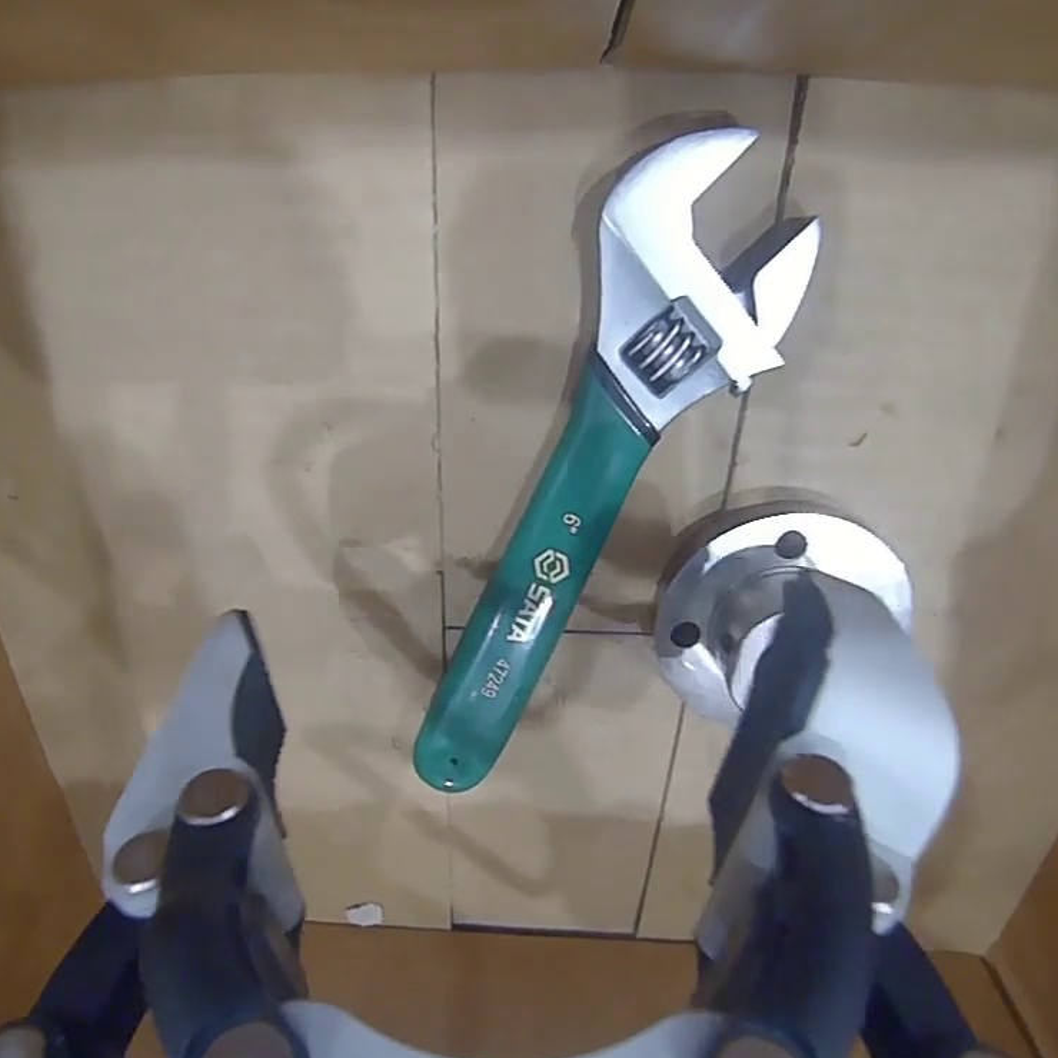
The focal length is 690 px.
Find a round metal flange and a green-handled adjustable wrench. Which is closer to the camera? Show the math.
Round metal flange: pixel (732, 568), depth ~ 14.6 cm
Green-handled adjustable wrench: pixel (681, 326), depth ~ 12.4 cm
Comparison: 12.4 < 14.6
Closer to the camera: green-handled adjustable wrench
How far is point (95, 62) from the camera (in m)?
0.103
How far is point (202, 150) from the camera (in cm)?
12.1
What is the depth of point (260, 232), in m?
0.128
